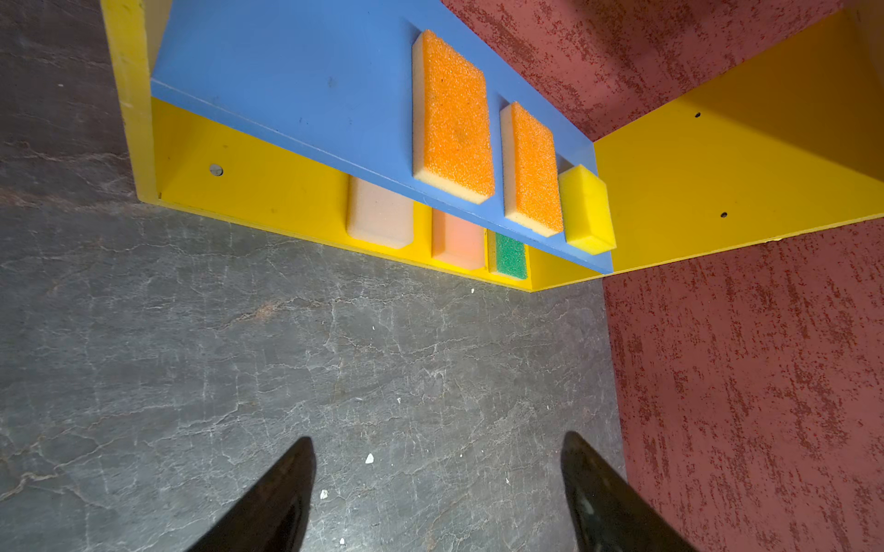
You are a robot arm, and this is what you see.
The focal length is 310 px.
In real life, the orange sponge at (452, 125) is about 4.7 inches long.
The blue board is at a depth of 7.4 inches.
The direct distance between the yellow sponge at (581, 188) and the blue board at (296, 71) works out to 12.0 inches.
